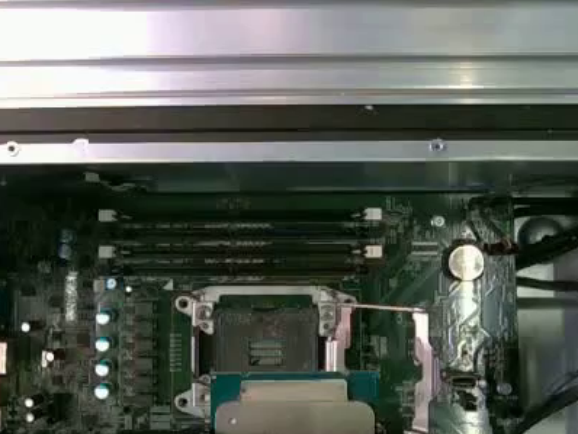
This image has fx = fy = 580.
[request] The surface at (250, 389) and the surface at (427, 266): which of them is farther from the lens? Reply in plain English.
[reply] Seen from the camera, of the surface at (250, 389) and the surface at (427, 266) the further one is the surface at (427, 266).
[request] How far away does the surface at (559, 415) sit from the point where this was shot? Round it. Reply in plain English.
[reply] From the lens, the surface at (559, 415) is about 34 cm away.
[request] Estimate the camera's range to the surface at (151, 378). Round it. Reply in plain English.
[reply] In camera coordinates, the surface at (151, 378) has a depth of 32 cm.
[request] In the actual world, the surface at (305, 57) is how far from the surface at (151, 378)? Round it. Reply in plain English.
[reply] The surface at (151, 378) lies at a distance from the surface at (305, 57) of about 21 cm.
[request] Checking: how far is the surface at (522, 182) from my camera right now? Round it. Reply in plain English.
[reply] From the lens, the surface at (522, 182) is about 30 cm away.
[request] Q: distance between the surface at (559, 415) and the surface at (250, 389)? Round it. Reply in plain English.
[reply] The surface at (559, 415) and the surface at (250, 389) are 26 cm apart.
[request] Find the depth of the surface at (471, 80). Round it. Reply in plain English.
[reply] The surface at (471, 80) sits 36 cm from the camera.
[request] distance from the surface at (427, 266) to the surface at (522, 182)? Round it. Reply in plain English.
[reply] The real-world distance between the surface at (427, 266) and the surface at (522, 182) is approximately 7 cm.
